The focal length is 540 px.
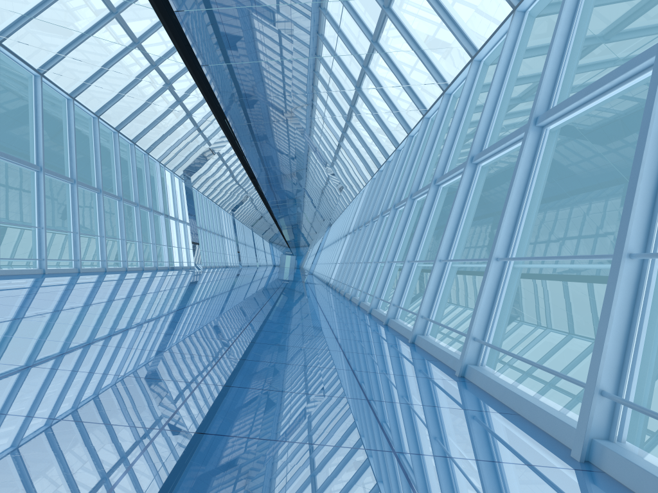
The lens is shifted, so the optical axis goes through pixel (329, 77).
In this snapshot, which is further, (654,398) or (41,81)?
(654,398)

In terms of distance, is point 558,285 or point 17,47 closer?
point 17,47

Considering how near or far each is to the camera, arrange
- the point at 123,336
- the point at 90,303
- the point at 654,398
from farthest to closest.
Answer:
the point at 654,398, the point at 90,303, the point at 123,336

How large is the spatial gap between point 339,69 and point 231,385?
660 cm

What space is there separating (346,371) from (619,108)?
4130cm

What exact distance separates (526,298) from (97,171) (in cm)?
2079

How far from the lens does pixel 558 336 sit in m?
28.2

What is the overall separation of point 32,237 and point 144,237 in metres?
6.66

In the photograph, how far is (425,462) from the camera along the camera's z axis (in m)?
2.26

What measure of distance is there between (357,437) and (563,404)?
3233 cm

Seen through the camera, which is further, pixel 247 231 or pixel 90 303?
pixel 247 231

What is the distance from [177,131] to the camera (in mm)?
15162

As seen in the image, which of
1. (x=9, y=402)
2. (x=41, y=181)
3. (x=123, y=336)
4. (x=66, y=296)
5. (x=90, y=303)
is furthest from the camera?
(x=41, y=181)

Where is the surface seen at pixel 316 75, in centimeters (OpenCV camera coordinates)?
(-22, -3, 969)

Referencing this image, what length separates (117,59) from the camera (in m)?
9.66

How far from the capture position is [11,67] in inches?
1491

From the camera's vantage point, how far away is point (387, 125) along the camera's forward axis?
1398cm

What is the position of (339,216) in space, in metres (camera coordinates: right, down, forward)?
(0.48, 6.32, 24.73)

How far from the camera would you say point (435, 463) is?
2.27 meters

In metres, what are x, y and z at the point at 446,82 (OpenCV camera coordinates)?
(2.35, 0.11, 10.90)

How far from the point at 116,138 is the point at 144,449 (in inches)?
711

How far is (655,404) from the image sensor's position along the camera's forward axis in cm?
3237

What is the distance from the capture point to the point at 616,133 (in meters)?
38.3
